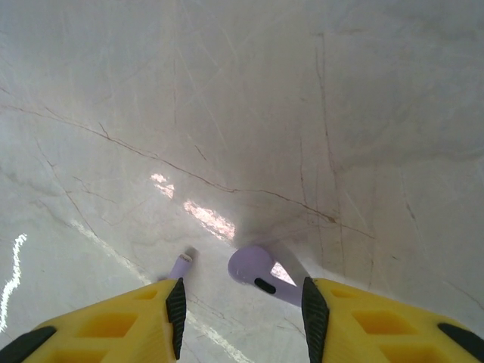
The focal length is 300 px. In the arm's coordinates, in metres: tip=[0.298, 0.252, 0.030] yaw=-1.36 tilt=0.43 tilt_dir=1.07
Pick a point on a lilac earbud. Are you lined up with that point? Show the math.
Lilac earbud: at (255, 270)
Where the gripper would land: (260, 265)
Gap right in the picture ≈ -0.003 m
Gap up in the picture ≈ -0.003 m
Picture right, in the arm's axes = (cos(yaw), sin(yaw)) = (cos(-1.36), sin(-1.36)) = (0.209, -0.978)
Picture up, in the arm's axes = (-sin(yaw), cos(yaw)) = (0.978, 0.209)
Move = gap right × picture right + gap up × picture up = -0.003 × (0.209, -0.978) + (-0.003) × (0.978, 0.209) = (-0.004, 0.002) m
New position = tip + move = (0.298, 0.252) + (-0.004, 0.002) = (0.294, 0.254) m
Distance to move = √((-0.004)² + 0.002²) = 0.004 m
Lined up (within 0.02 m)? 0.004 < 0.02, so yes
